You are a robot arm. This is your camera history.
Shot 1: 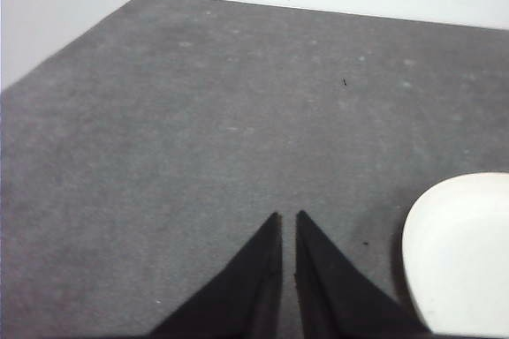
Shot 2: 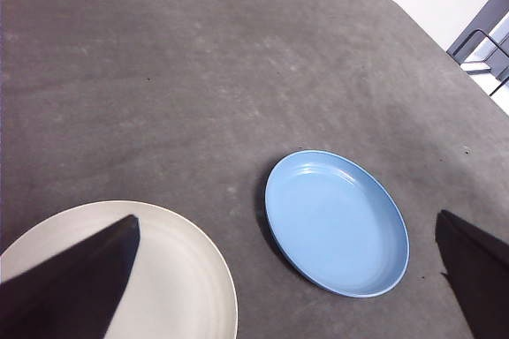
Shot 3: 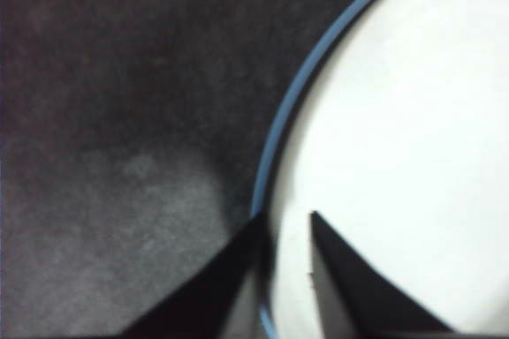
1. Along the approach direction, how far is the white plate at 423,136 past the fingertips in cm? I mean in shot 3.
Along where the gripper points, the separation between its tips and the white plate at 423,136 is 4.4 centimetres.
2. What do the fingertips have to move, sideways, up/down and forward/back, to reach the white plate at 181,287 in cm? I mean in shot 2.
Your fingertips get to the white plate at 181,287 if you move the hand 10.3 centimetres to the left, 20.6 centimetres down and 20.1 centimetres forward.
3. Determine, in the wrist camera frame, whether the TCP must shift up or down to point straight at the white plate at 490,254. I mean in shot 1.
To point straight at the white plate at 490,254, the robot's hand shifts in its camera picture down.
